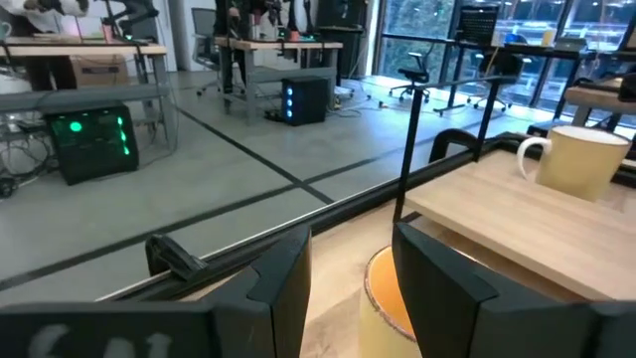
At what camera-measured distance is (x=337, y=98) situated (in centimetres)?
415.5

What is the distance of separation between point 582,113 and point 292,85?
2.321 metres

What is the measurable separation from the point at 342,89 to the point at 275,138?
5.629 ft

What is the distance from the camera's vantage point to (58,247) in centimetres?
158.1

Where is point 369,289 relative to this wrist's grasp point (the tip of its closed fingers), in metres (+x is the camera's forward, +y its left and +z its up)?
(0.078, -0.018, -0.043)

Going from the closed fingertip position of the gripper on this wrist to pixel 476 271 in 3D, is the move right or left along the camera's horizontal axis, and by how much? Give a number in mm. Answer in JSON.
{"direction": "right", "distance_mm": 24}

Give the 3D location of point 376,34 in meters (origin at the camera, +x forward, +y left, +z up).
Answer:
(5.217, -0.892, 2.407)

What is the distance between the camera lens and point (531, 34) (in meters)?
3.774

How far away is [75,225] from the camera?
1741 millimetres

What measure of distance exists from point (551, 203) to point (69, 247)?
77.48 inches

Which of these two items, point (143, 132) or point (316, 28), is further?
point (316, 28)

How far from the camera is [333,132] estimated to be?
329.2cm

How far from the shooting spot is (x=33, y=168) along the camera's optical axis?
2195 mm

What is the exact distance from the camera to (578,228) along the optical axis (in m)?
0.367

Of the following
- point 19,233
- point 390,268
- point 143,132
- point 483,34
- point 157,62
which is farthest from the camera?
point 483,34

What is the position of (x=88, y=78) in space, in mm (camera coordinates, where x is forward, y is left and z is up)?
(2326, 1697, 761)

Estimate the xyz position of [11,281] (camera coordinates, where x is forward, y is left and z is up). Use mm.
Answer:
(1377, 1337, -429)

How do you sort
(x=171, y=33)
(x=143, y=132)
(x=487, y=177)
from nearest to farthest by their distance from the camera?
(x=487, y=177) → (x=143, y=132) → (x=171, y=33)

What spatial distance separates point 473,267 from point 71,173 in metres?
2.625

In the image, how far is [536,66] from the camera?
4.053 meters

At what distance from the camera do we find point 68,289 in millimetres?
1350

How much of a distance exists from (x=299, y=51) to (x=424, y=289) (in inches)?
149.08

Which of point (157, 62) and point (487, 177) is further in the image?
point (157, 62)

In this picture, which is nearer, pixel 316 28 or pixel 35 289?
pixel 35 289

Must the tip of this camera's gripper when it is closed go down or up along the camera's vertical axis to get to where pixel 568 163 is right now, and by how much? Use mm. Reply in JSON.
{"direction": "up", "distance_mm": 45}

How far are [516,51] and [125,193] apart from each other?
12.528ft

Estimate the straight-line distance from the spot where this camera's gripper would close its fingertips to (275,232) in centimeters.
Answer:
27.3
